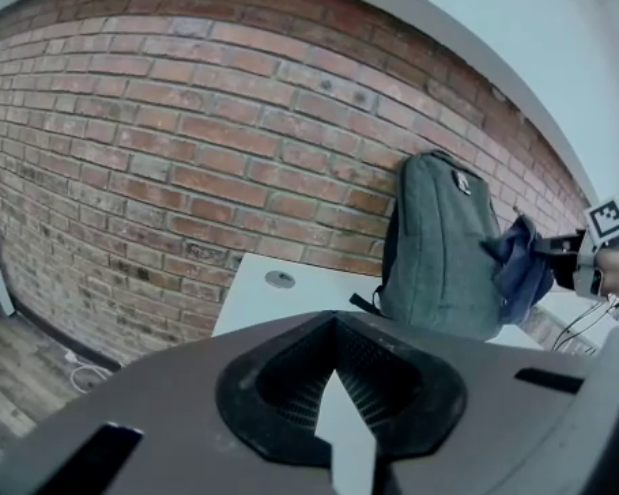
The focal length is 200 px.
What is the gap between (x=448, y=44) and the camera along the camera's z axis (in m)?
0.280

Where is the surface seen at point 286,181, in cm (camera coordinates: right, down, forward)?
(-5.5, -15.0, 44.9)

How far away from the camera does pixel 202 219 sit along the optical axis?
46.5 cm

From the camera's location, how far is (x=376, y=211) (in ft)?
1.646

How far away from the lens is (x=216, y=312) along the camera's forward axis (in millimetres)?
577

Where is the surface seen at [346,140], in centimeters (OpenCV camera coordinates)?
(8.3, -24.6, 42.3)

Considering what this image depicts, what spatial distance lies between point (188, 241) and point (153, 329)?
1.254ft

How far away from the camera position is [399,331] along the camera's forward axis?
9.0 centimetres

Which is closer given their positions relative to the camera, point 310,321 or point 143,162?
point 310,321

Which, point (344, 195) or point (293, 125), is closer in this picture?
point (293, 125)

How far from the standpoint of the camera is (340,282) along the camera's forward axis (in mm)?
507

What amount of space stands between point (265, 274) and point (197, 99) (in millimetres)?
419

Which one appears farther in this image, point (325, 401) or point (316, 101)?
point (316, 101)

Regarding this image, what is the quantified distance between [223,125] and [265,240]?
0.932 feet

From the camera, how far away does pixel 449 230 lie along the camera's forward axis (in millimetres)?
309

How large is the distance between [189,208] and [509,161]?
1000mm

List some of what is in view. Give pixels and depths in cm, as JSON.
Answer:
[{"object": "backpack", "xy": [434, 249], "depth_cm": 29.8}]

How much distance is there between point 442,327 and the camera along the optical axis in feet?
0.940
